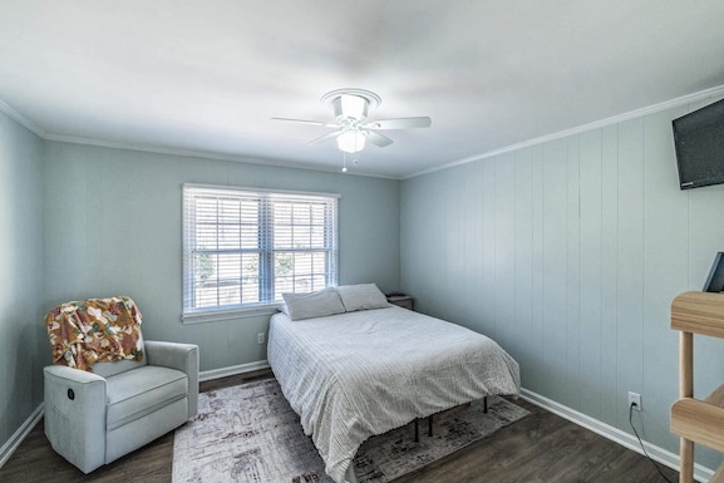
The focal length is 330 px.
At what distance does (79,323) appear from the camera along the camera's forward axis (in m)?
2.68

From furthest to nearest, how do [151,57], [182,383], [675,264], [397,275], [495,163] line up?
[397,275] > [495,163] > [182,383] > [675,264] > [151,57]

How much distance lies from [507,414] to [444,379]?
3.01 ft

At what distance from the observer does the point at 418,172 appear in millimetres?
4525

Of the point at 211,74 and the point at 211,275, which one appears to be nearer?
the point at 211,74

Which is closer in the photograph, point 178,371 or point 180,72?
point 180,72

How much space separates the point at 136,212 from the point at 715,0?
13.8 feet

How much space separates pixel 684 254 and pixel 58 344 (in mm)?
4461

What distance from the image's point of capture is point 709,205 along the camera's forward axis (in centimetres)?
209

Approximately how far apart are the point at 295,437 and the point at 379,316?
146cm

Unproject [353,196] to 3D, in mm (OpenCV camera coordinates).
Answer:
(-120, -622, 4557)

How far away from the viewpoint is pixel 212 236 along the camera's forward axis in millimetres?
3703

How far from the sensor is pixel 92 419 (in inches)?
84.0

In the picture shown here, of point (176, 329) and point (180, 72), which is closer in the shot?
point (180, 72)

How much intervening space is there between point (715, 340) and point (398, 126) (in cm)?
247

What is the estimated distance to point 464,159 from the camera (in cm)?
377

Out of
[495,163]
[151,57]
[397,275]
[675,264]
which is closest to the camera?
[151,57]

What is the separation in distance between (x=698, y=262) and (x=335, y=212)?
3449 millimetres

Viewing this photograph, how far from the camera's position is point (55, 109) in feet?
7.97

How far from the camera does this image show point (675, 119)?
6.90 ft

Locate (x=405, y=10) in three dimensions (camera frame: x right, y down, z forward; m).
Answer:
(0.18, -0.96, 1.37)

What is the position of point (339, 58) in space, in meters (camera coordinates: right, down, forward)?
(-0.12, -0.95, 1.72)

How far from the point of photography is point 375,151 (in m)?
3.50
